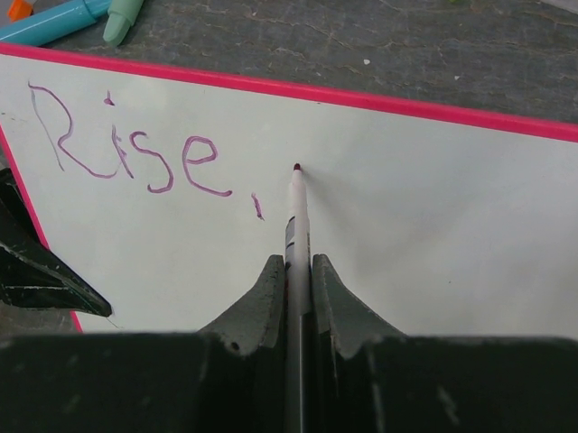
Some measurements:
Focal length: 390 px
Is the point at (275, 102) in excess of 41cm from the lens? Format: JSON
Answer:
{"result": false}
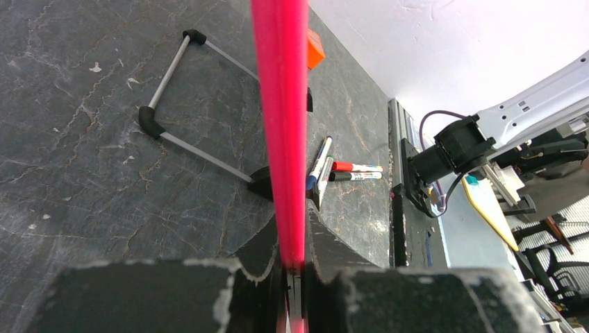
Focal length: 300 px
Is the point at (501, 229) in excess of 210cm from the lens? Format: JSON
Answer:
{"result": false}
